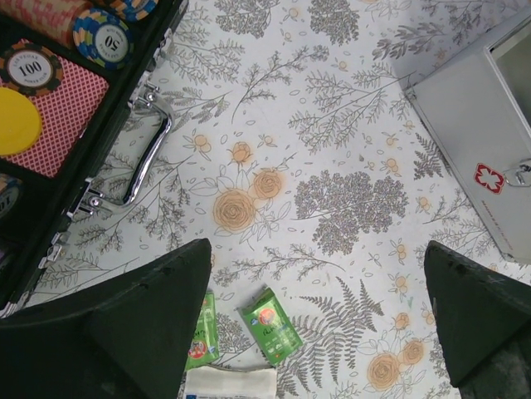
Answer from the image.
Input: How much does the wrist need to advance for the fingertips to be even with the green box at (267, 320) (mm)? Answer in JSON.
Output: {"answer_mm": 47}
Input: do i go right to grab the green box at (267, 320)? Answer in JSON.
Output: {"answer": false}
